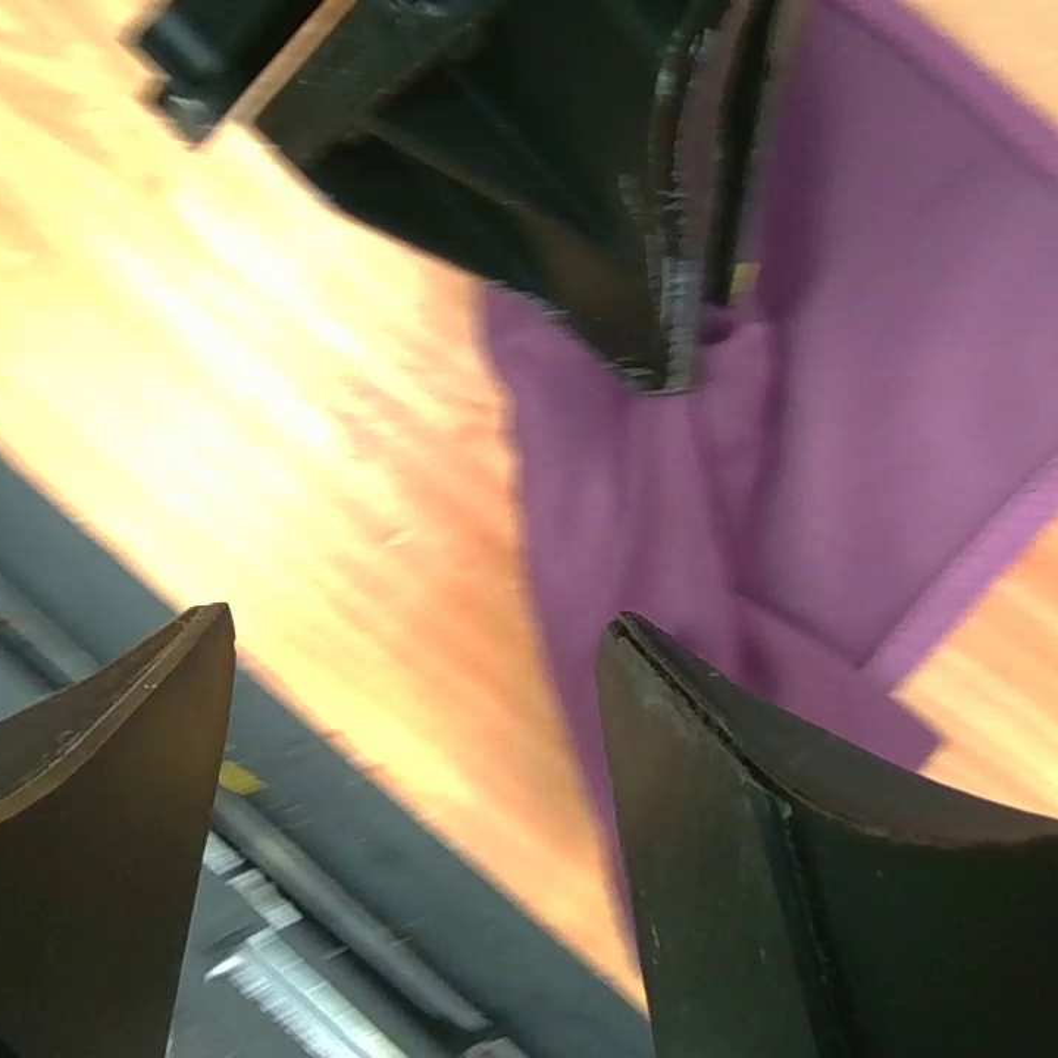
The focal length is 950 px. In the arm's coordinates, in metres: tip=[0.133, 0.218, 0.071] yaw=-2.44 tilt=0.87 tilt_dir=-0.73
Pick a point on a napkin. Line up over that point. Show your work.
Napkin: at (963, 332)
Spot straight below the gripper: (460, 596)
Error right in the picture ≈ 0.101 m
Error up in the picture ≈ 0.053 m
Picture right, in the arm's axes = (cos(yaw), sin(yaw)) = (cos(-2.44), sin(-2.44)) = (-0.764, -0.645)
Picture up, in the arm's axes = (-sin(yaw), cos(yaw)) = (0.645, -0.764)
Move = error right · picture right + error up · picture up = 0.101 · (-0.764, -0.645) + 0.053 · (0.645, -0.764) = (-0.043, -0.106) m
New position = tip + move = (0.133, 0.218) + (-0.043, -0.106) = (0.090, 0.112) m
Length of the move = √((-0.043)² + (-0.106)²) = 0.114 m
Lined up before the move (within 0.02 m)? 0.114 ≥ 0.02, so no
